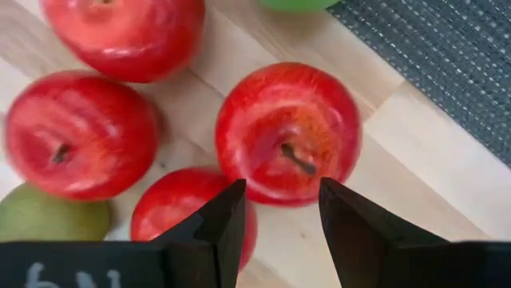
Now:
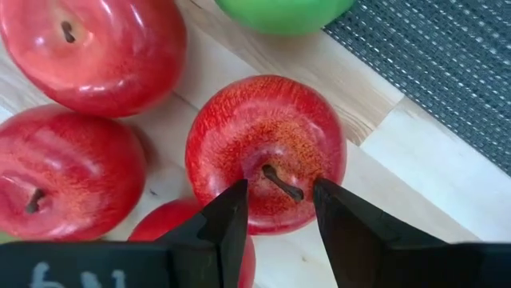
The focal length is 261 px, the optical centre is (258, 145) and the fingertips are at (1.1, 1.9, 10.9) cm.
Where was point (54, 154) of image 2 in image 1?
[79, 113]
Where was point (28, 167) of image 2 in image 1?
[55, 123]
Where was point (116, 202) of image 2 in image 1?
[131, 163]
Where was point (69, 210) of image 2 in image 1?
[90, 165]
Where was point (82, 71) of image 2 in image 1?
[109, 34]
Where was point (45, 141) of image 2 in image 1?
[71, 100]
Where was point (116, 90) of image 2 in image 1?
[138, 56]
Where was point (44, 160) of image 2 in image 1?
[70, 117]
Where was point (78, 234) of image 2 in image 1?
[95, 189]
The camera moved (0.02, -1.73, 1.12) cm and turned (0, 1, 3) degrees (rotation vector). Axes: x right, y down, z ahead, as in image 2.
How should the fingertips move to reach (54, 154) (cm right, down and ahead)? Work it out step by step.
Match in image 1: (79, 113)
Lens distortion: small
Without the rotation = (79, 113) rotated by (0, -1, -3) degrees = (71, 122)
Shift in y = 122 − 154 = -32 px
Pixels from centre = 122 − 145 = -23 px
Depth = (focal length × move down − pixels from centre × move ahead) / shift = (261 × (-1.73) − (-23) × 1.12) / (-32) = (-451.53 − (-25.76)) / (-32) = -425.77 / (-32) = 13.3 cm
Right of the camera ≈ -10.6 cm
Down from the camera ≈ 0.5 cm
Offset = (right, down, depth) − fingertips = (-10.6, 0.5, 13.3) − (1.1, 1.9, 10.9) = (-11.7, -1.4, 2.4) cm
Between the fingers? no
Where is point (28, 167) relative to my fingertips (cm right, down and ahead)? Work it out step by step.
Match in image 1: (55, 123)
Lens distortion: small
Without the rotation = (55, 123) rotated by (0, -1, -3) degrees = (47, 134)
Shift in y = 134 − 167 = -33 px
Pixels from centre = 134 − 145 = -11 px
Depth = (focal length × move down − pixels from centre × move ahead) / shift = (261 × (-1.73) − (-11) × 1.12) / (-33) = (-451.53 − (-12.32)) / (-33) = -439.21 / (-33) = 13.3 cm
Right of the camera ≈ -12.0 cm
Down from the camera ≈ 1.1 cm
Offset = (right, down, depth) − fingertips = (-12.0, 1.1, 13.3) − (1.1, 1.9, 10.9) = (-13.1, -0.8, 2.4) cm
Between the fingers? no
